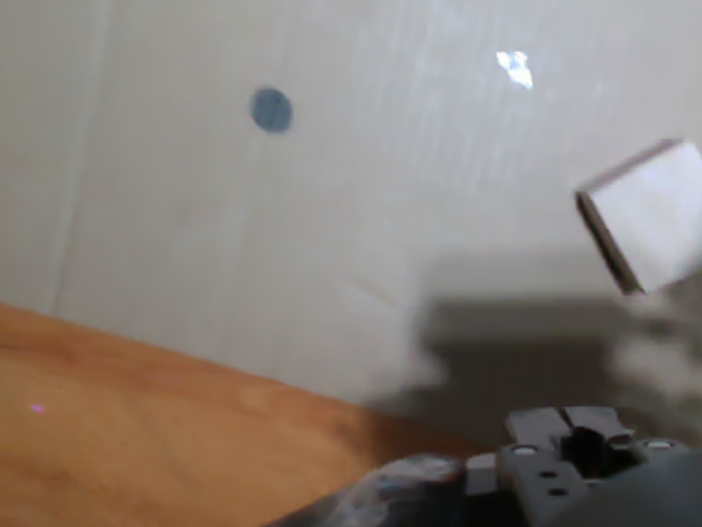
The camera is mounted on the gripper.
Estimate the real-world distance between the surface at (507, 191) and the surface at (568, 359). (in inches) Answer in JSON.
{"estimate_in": 4}
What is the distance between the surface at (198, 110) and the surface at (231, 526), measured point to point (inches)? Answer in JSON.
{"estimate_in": 9}
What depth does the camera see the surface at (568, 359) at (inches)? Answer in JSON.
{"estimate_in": 16}
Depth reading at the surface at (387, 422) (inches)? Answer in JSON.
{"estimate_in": 17}
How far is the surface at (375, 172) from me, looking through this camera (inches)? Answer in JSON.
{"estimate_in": 16}
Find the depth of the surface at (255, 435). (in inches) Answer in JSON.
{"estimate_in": 18}
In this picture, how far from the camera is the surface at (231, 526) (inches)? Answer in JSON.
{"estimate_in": 18}
